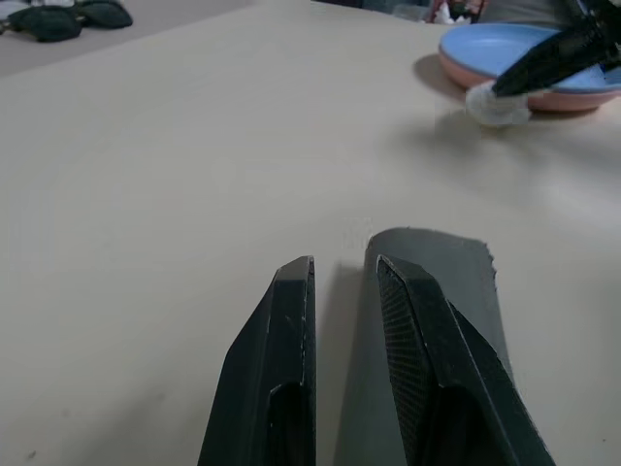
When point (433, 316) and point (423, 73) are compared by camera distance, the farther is point (423, 73).
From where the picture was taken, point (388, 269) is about 9 cm away.
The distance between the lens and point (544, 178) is 27 cm.
